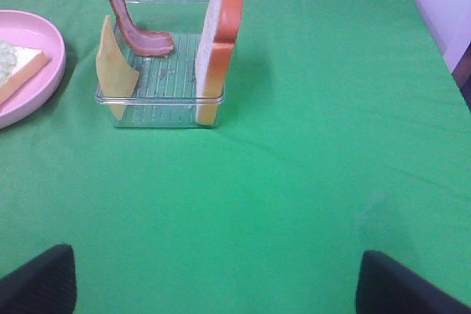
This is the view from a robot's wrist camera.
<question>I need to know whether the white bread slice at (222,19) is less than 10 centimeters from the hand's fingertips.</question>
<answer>no</answer>
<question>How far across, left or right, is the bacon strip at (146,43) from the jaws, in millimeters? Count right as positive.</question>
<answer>-86</answer>
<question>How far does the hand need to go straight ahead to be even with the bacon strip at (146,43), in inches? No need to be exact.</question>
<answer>17</answer>
